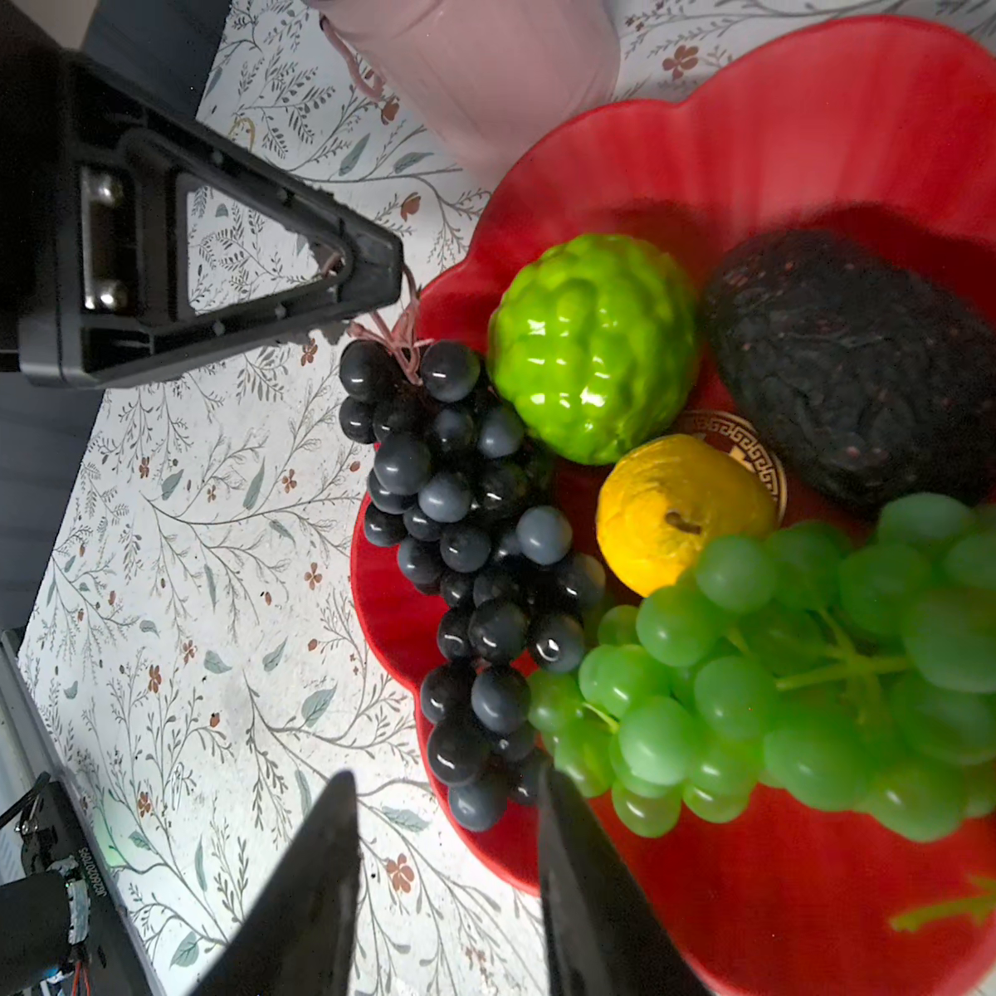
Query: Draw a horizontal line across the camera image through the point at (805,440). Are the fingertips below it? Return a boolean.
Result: True
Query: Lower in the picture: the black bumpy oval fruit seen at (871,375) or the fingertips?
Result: The fingertips
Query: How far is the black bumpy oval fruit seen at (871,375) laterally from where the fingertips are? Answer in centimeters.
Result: Right 10.3 cm
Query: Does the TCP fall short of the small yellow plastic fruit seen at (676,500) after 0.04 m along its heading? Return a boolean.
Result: True
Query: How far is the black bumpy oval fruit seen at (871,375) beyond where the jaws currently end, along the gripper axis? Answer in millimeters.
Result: Approx. 69 mm
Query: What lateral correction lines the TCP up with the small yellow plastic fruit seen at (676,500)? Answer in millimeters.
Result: Right 64 mm
